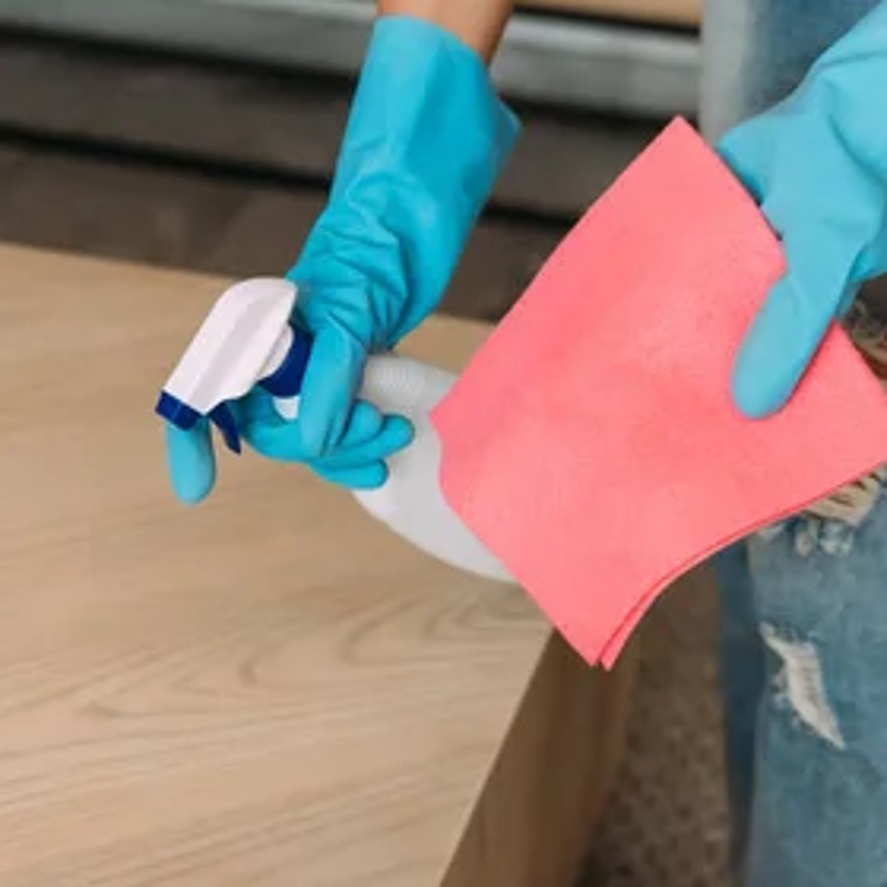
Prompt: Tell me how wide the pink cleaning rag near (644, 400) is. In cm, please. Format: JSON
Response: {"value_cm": 15.6}

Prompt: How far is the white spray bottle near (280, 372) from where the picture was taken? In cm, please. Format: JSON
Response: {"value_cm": 140.9}

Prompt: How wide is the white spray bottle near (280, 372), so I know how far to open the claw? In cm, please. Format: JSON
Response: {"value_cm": 7.5}

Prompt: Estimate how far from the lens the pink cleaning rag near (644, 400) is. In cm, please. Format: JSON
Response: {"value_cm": 130.7}

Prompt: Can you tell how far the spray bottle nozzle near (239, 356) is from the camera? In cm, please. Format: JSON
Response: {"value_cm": 136.7}

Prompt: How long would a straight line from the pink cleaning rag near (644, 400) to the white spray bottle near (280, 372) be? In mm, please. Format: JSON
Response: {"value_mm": 180}

